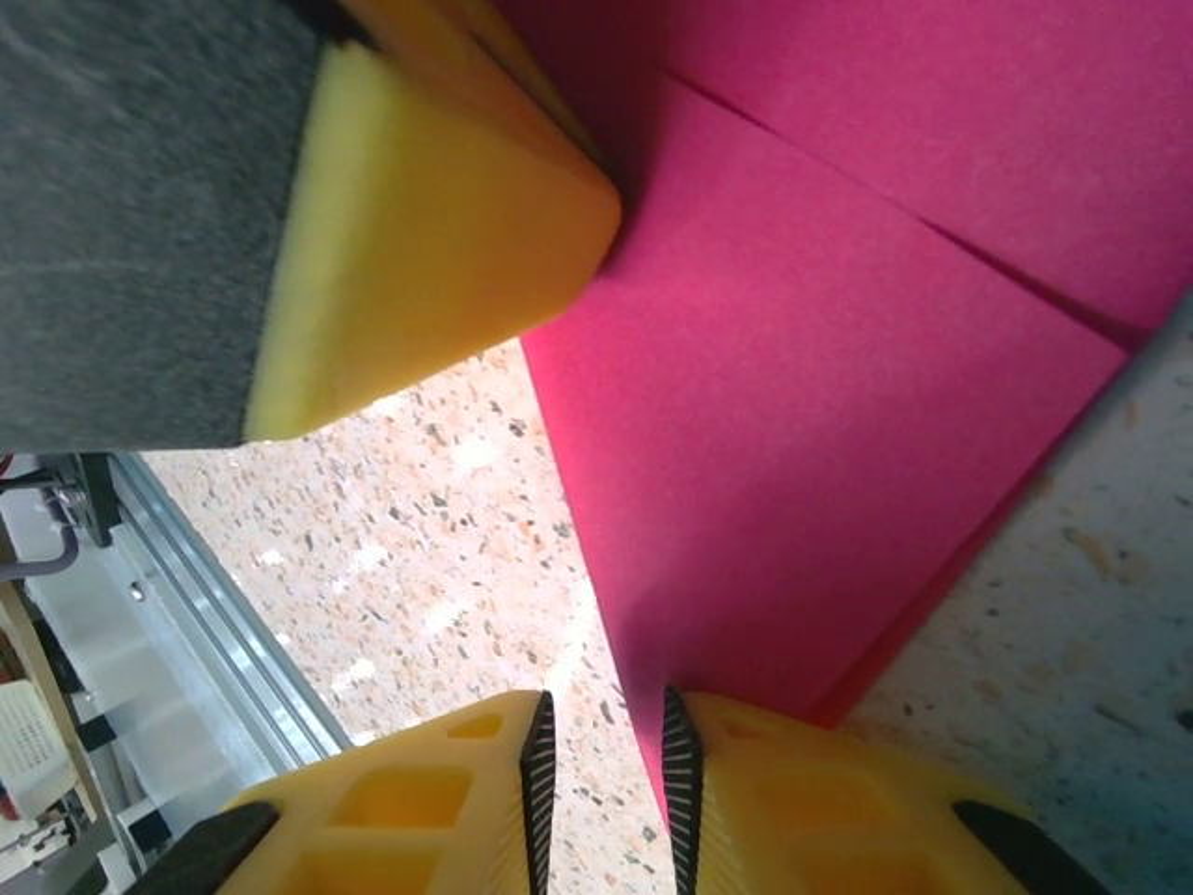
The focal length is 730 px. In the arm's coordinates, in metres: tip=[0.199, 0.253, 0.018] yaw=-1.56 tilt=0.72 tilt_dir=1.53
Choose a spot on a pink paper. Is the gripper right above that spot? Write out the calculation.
Pink paper: at (793, 392)
Going straight down, the gripper lands at: (662, 681)
Gap right in the picture ~ 0.015 m
Gap up in the picture ~ 0.046 m
Picture right, in the arm's axes = (cos(yaw), sin(yaw)) = (cos(-1.56), sin(-1.56)) = (0.011, -1.000)
Picture up, in the arm's axes = (-sin(yaw), cos(yaw)) = (1.000, 0.011)
Move = gap right * picture right + gap up * picture up = 0.015 * (0.011, -1.000) + 0.046 * (1.000, 0.011) = (0.046, -0.014) m
Goal = tip + move = (0.199, 0.253) + (0.046, -0.014) = (0.245, 0.239) m
Distance to move = sqrt(0.046**2 + (-0.014)**2) = 0.048 m
Lined up (within 0.02 m)? 0.048 >= 0.02, so no
